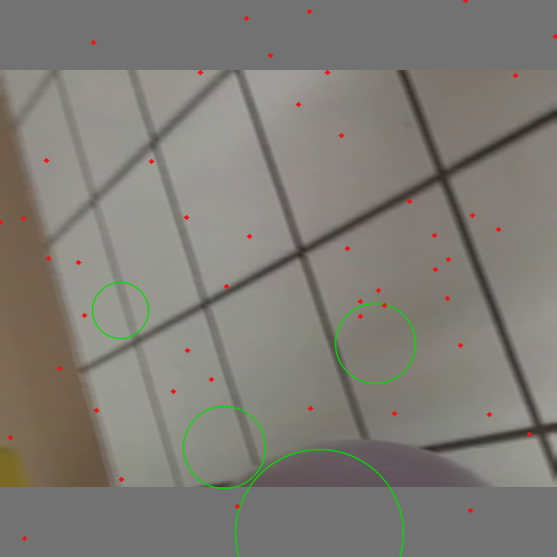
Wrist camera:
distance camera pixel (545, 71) 26.0 centimetres.
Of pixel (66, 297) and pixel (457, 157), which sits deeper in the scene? Pixel (66, 297).
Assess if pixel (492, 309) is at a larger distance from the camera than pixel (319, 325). No.
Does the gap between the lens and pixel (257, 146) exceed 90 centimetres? No.
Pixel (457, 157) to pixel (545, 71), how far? 5.0 centimetres.
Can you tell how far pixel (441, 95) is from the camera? 29.8 centimetres.
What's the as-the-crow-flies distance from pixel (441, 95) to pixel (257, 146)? 12.3 centimetres.
